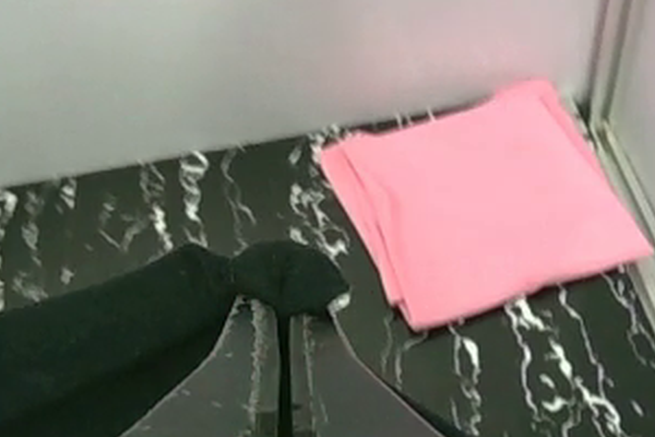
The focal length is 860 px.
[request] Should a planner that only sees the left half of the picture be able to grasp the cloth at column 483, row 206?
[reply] no
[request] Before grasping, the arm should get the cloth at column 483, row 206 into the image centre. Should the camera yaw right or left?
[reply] right
